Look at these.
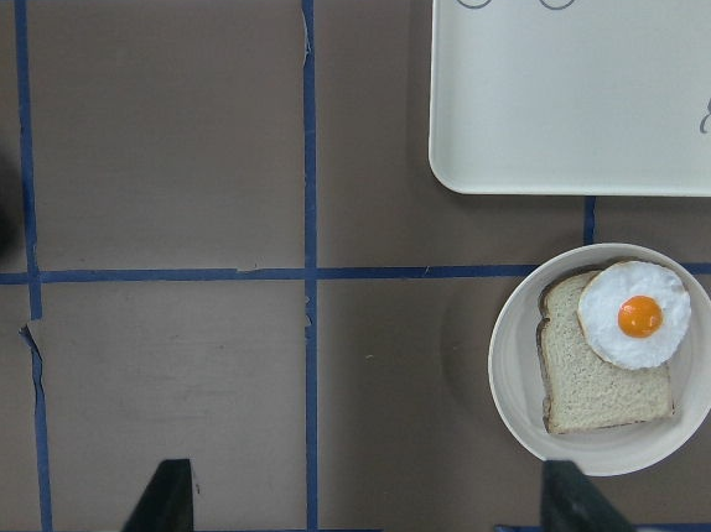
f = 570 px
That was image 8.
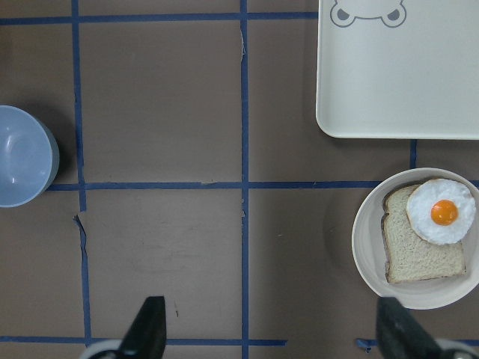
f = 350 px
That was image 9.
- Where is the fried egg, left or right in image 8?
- Right.
